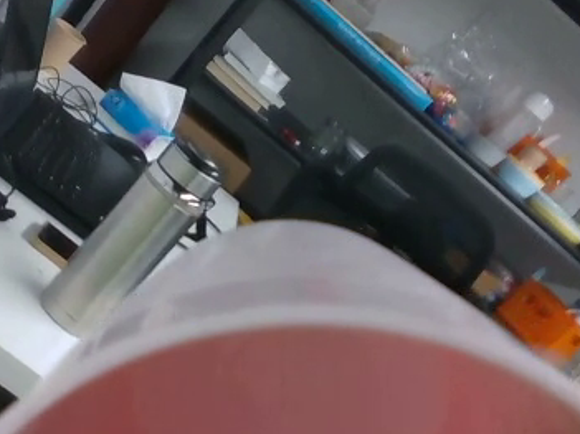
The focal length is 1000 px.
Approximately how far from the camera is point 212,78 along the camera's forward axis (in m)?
2.604

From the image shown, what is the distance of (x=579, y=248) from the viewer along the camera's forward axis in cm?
255.3

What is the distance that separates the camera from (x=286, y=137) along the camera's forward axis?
2.621m

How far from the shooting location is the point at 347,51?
256.0 cm

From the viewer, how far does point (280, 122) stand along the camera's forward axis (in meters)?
2.636

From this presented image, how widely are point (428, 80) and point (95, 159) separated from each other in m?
1.216

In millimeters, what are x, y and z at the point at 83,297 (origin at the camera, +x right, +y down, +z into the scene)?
(-254, 99, 1219)

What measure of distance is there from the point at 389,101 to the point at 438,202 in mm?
394

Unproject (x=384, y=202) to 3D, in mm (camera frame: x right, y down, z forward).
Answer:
(214, -33, 2330)

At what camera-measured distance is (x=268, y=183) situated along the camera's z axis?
2.651m

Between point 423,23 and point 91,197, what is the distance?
1.280 meters

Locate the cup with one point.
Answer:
(285,433)

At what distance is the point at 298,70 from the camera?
260.7 centimetres

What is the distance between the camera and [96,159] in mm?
1602

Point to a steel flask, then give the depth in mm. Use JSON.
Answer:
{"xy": [128, 238], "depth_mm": 1219}

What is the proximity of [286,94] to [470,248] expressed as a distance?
2.143ft
